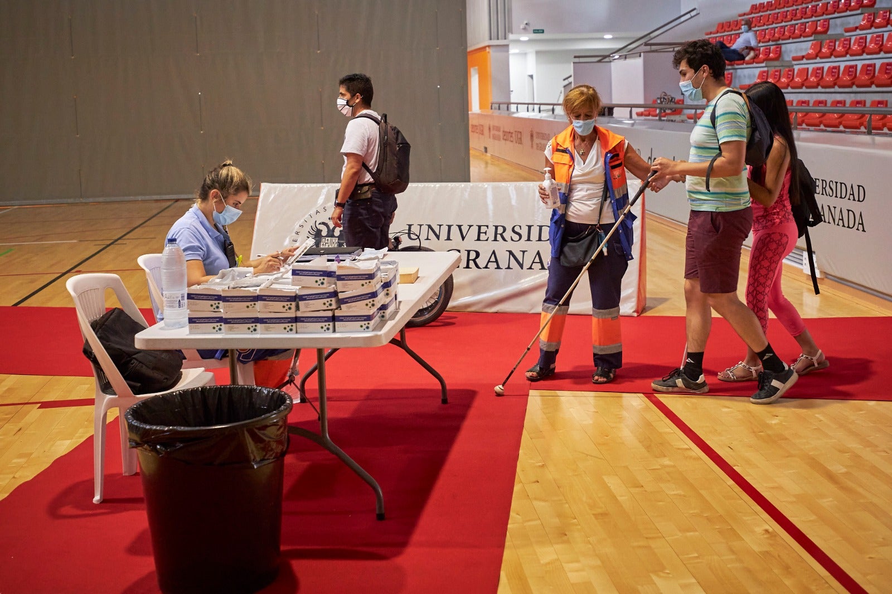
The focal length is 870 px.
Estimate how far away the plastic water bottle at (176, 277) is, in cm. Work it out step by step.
Endpoints: (172, 238), (175, 328)
True span ~ 31.3 cm
Apparent span = sqrt((175 - 172)**2 + (328 - 238)**2) = 90 px
Distance from the camera = focal length * true span / apparent span = 870 * 31.3 / 90 = 302.6 cm
